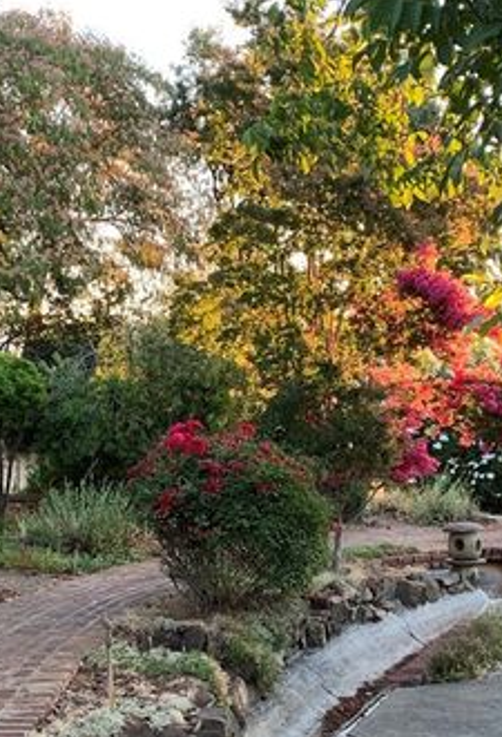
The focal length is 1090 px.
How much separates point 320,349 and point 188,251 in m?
8.53

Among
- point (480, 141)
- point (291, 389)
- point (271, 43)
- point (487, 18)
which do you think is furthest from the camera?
point (291, 389)

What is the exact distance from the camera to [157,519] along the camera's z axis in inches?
286

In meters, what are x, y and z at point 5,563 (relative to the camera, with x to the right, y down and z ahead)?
(-2.22, 1.77, 9.76)

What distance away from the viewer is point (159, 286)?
62.3ft

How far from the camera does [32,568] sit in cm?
966

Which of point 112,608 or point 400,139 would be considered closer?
point 400,139

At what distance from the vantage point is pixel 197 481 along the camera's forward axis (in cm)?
722

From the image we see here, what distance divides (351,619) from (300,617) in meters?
0.83

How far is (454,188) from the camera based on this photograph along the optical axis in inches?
102

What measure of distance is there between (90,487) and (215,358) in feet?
6.76

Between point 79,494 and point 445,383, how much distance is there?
175 inches

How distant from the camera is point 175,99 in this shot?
2015 centimetres

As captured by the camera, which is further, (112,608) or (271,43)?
(112,608)

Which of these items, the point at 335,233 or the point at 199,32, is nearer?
the point at 335,233

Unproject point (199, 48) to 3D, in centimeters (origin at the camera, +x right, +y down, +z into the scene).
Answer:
(-86, -536, 1882)

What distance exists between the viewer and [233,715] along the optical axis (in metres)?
5.46

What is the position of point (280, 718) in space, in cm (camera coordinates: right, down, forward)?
(18, 211, 642)

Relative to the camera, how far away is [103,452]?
12635 mm

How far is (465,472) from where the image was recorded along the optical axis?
51.4ft

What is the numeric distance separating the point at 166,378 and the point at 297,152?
8.58 metres

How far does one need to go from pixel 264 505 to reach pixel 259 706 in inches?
54.8

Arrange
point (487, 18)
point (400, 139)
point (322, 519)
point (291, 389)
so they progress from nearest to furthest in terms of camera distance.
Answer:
point (487, 18) → point (400, 139) → point (322, 519) → point (291, 389)
